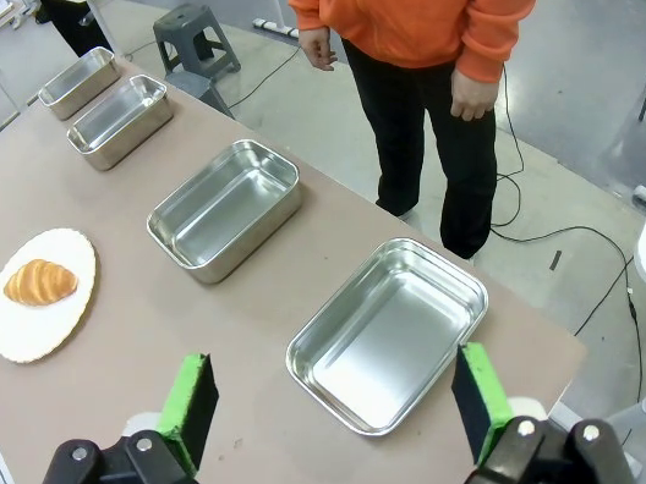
Could you estimate how far the spot at (x=635, y=355) is from the camera? Answer in a sentence.
Answer:
The spot at (x=635, y=355) is at a depth of 115 cm.
How far is the spot at (x=585, y=3) away from the spot at (x=356, y=168)? Answer in a sentence.
Answer:
Taking depth into account, the spot at (x=585, y=3) and the spot at (x=356, y=168) are 213 cm apart.
Give the depth of the spot at (x=585, y=3) relative to the camera. Answer in a sentence.
Answer:
The spot at (x=585, y=3) sits 227 cm from the camera.
Looking at this photo, what's the depth of the spot at (x=512, y=259)? Answer in a sentence.
Answer:
The range from the camera to the spot at (x=512, y=259) is 143 cm.
Find the depth of the spot at (x=477, y=370). Answer in a sentence.
Answer:
From where the picture was taken, the spot at (x=477, y=370) is about 12 cm away.
Say which is nearer to the lens: the spot at (x=43, y=300) or the spot at (x=476, y=66). Answer in a sentence.
Answer:
The nearer to the camera, of the spot at (x=43, y=300) and the spot at (x=476, y=66), is the spot at (x=43, y=300).
